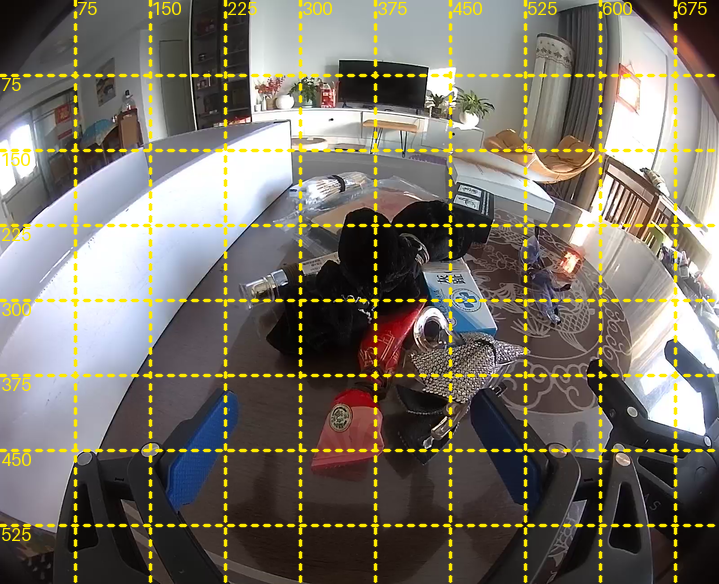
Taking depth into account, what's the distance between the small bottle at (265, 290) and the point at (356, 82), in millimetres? It's about 2963 millimetres.
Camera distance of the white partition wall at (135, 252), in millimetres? Its depth is about 138 millimetres.
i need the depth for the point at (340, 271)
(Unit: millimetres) It's about 163 millimetres away.
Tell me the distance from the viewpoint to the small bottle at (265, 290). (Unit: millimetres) 190 millimetres.
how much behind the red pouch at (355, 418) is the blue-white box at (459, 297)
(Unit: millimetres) Depth difference is 55 millimetres.
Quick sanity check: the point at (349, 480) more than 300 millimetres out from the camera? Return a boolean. false
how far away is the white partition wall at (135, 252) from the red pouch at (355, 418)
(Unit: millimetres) Estimated: 172 millimetres.
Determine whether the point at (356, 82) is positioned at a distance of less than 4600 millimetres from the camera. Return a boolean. true
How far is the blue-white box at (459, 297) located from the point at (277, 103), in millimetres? Best guess: 3145 millimetres.
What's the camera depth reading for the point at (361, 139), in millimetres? That's 2392 millimetres.
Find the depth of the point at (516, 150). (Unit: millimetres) Looks like 1433 millimetres.
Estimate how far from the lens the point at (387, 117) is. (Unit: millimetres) Its depth is about 2198 millimetres.
